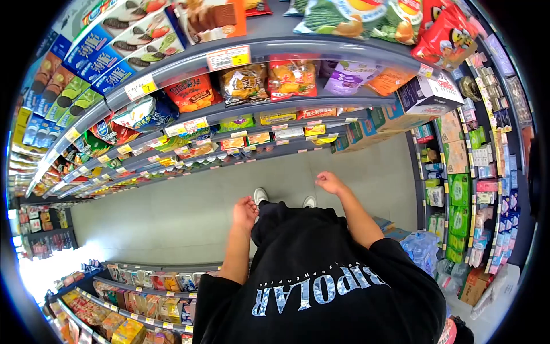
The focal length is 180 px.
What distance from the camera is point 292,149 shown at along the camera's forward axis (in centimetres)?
132.8

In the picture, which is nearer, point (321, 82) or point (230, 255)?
point (230, 255)

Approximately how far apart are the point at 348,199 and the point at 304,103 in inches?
15.80

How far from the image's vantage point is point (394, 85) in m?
0.441

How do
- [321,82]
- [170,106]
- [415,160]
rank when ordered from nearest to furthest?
1. [170,106]
2. [321,82]
3. [415,160]

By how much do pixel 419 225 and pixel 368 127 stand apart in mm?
1581

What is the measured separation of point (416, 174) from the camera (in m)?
1.464

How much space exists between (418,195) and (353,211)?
169.7 cm

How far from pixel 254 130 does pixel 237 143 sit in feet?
0.735

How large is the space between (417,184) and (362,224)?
5.533 ft

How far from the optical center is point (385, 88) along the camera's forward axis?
470 mm

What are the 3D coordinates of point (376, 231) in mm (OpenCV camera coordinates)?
(287, 149, 416)

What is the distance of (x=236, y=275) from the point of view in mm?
425

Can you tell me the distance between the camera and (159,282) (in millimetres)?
1102

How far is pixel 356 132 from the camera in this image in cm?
97.1

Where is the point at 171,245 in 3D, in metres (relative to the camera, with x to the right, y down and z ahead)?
(-1.017, 0.670, 1.428)

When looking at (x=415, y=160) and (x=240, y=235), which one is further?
(x=415, y=160)

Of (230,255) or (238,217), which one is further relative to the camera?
(238,217)

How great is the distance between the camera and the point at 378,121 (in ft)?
2.408

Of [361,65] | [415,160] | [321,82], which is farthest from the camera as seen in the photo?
[415,160]

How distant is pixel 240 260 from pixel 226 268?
0.050m

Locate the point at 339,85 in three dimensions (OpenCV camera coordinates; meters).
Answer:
(0.200, -0.285, 0.462)

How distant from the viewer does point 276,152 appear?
4.326 ft
